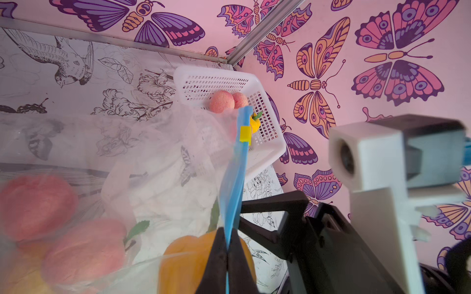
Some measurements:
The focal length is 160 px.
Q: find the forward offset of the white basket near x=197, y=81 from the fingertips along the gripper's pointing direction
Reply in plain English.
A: For the fingertips to be even with the white basket near x=197, y=81, the arm must advance 35.2 centimetres.
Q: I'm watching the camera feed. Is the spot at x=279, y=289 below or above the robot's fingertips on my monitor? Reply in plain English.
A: In the picture, the spot at x=279, y=289 is below the robot's fingertips.
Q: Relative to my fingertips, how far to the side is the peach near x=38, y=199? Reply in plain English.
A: The off-center distance of the peach near x=38, y=199 from the gripper centerline is 21.9 centimetres to the left.
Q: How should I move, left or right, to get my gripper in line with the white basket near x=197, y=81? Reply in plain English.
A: The white basket near x=197, y=81 is positioned to the gripper's left.
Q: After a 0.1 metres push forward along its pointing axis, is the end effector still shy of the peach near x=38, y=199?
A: no
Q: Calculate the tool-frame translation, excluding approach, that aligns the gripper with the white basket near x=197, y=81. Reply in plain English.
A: To line the gripper up with the white basket near x=197, y=81 in its own frame, it should move 7.3 centimetres to the left and 3.6 centimetres up.
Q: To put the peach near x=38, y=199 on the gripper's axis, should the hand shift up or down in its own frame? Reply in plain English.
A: In the tool frame, pointing straight at the peach near x=38, y=199 requires the gripper to move down.
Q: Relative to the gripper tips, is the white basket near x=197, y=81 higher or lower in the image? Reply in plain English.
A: In the image, the white basket near x=197, y=81 appears higher than the gripper tips.
